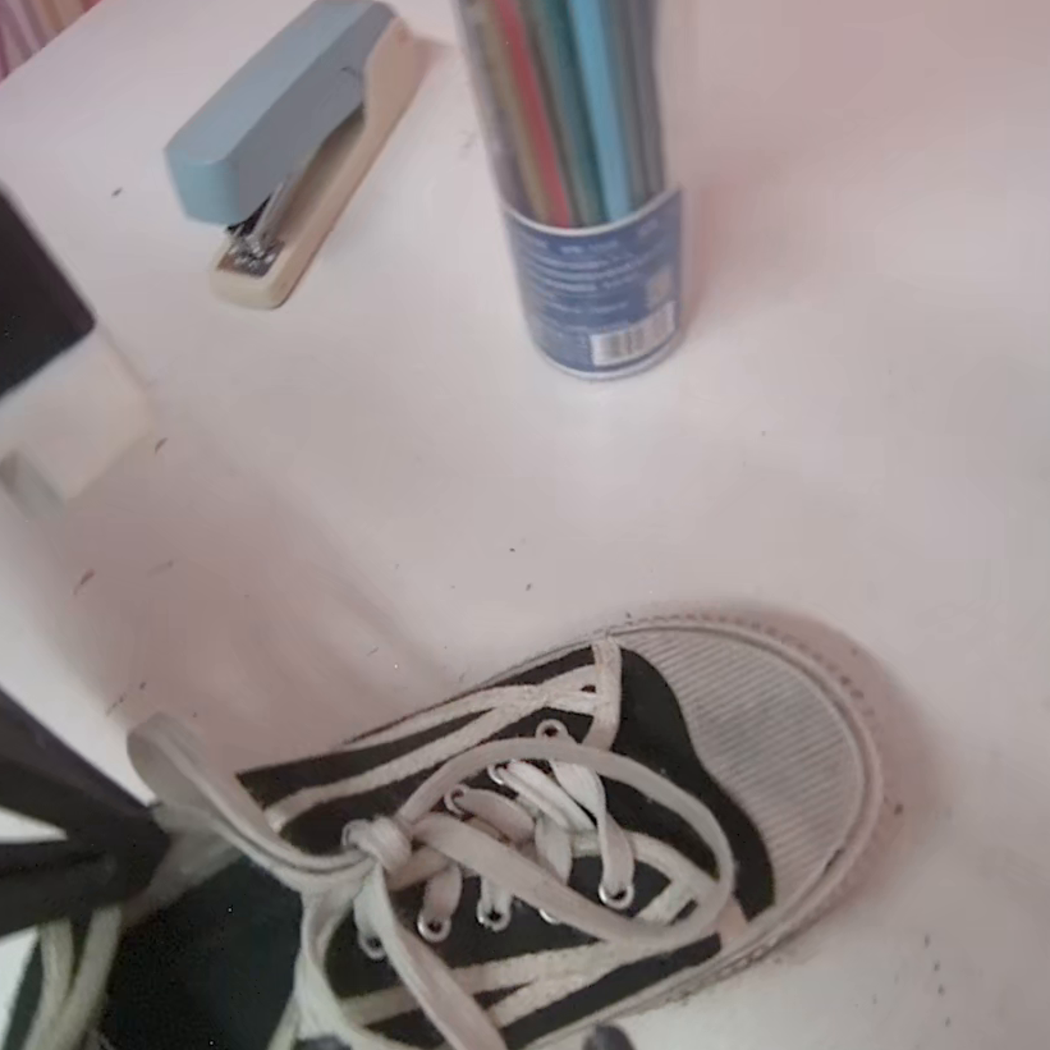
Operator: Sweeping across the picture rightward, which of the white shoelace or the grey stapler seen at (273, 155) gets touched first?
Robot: The grey stapler.
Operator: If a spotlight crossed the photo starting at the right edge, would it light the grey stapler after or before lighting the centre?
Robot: After.
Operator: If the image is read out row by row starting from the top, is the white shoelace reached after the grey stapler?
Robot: Yes.
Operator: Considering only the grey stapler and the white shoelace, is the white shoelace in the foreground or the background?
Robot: The foreground.
